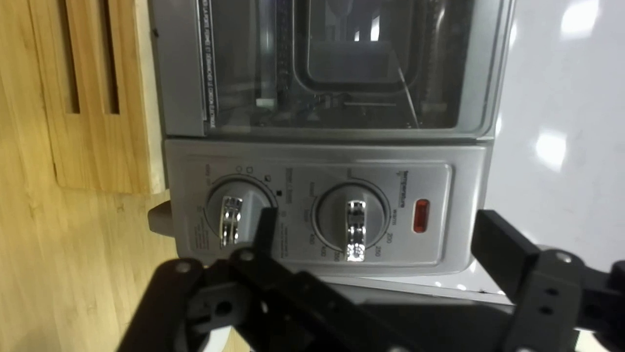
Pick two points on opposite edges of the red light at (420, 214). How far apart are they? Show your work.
Physical size ≈ 2.1 cm
Endpoints: (419, 233), (422, 199)
Size in the image = √((422 − 419)² + (233 − 199)²) = 34 px
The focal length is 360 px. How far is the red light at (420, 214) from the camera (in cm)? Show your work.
Distance from the camera = focal length × physical size ÷ size in the image = 360 × 2.1 ÷ 34 = 22.2 cm
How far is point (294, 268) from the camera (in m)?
0.214
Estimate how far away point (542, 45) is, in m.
0.579
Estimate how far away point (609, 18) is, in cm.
55.0
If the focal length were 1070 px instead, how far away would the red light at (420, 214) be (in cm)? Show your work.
Distance from the camera = focal length × physical size ÷ size in the image = 1070 × 2.1 ÷ 34 = 66.1 cm
